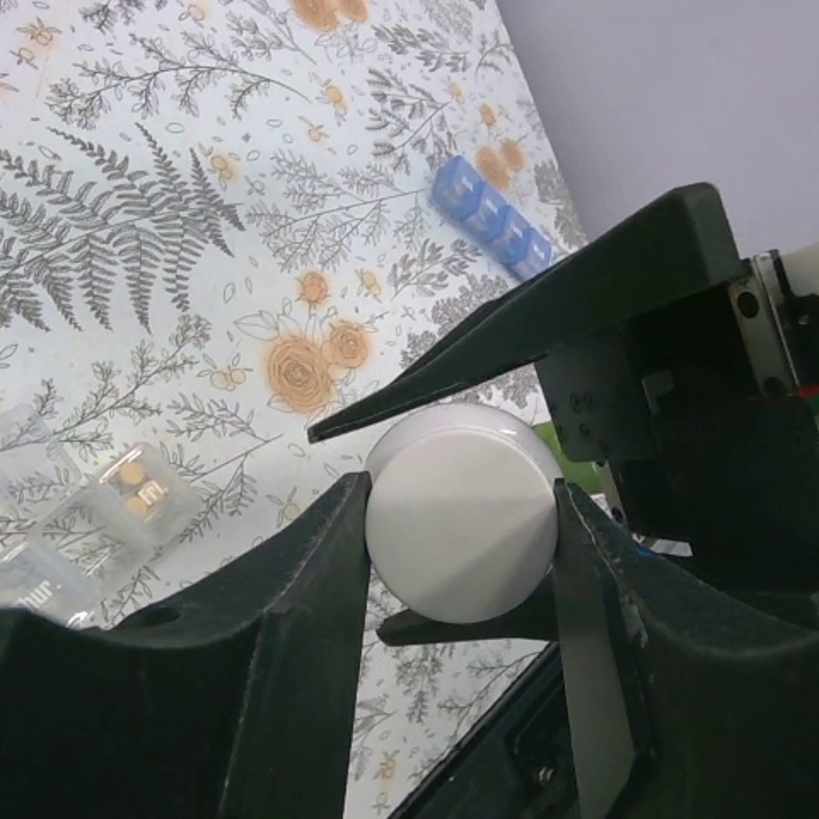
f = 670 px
width across the white cap seen at (458,533) (inches): 1.4
the white cap seen at (458,533) depth value (inches): 5.1
camera-to-blue pill-box strip seen at (492,214) distance (inches): 19.8
